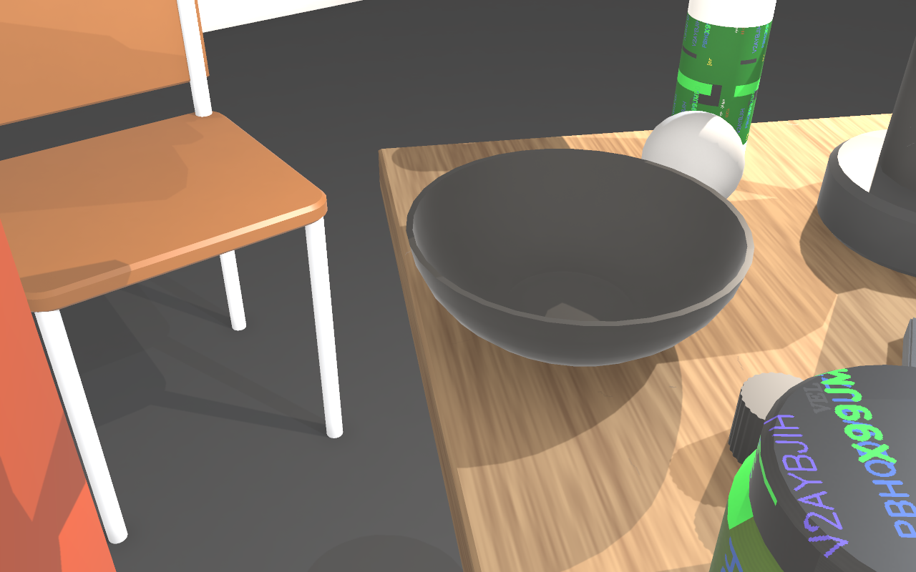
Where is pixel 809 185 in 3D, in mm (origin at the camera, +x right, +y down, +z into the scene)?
(213, -61, 539)

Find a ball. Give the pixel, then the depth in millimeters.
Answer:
(698, 149), 473 millimeters

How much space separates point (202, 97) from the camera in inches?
59.08

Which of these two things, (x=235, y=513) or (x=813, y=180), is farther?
(x=235, y=513)

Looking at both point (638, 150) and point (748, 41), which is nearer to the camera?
point (748, 41)

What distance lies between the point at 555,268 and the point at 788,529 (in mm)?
306

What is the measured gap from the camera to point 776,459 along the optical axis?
0.16 metres

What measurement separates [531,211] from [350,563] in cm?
97.9

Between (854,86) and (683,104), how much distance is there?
265.9 cm

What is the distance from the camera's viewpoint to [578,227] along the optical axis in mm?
465

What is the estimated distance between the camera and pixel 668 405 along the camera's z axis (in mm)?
374

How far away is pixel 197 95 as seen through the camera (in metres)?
1.50

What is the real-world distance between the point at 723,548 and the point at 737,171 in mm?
342

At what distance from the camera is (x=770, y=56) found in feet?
10.18

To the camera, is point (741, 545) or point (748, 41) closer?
point (741, 545)

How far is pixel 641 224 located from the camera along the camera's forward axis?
0.45 meters

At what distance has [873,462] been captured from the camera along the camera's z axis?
0.522 ft

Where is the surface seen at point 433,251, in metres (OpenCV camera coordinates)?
(-0.012, -0.016, 0.420)
